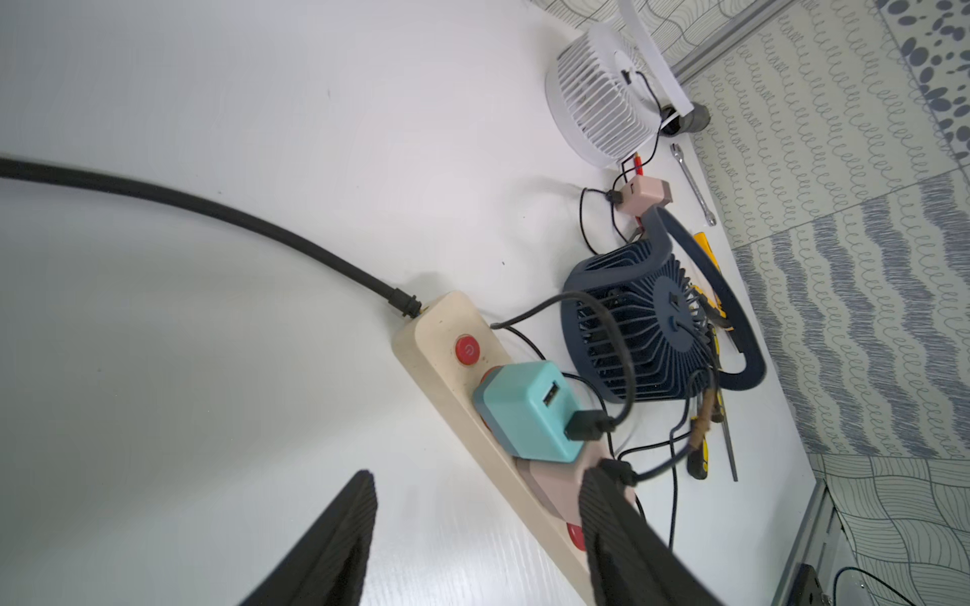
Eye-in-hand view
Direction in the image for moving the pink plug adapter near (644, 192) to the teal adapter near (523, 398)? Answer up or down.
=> down
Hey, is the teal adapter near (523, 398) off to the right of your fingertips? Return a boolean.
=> True
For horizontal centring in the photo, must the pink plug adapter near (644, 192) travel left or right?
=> left
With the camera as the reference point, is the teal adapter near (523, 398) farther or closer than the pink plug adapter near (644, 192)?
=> closer
